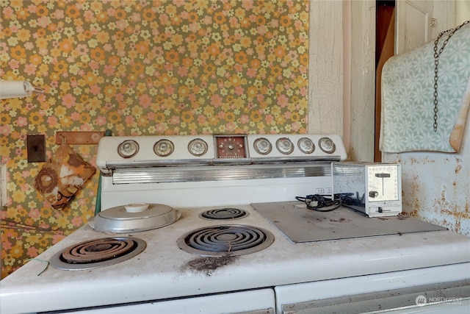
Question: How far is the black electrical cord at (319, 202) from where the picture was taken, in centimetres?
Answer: 107.1 centimetres

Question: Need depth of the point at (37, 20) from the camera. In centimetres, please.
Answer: 120.6 centimetres

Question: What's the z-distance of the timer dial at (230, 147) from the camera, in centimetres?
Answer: 118.9 centimetres

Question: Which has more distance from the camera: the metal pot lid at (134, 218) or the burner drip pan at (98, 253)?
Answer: the metal pot lid

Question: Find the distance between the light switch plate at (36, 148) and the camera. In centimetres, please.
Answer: 120.6 centimetres

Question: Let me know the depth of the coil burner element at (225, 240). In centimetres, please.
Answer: 78.2 centimetres

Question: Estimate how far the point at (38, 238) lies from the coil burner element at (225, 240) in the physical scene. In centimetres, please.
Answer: 84.3 centimetres

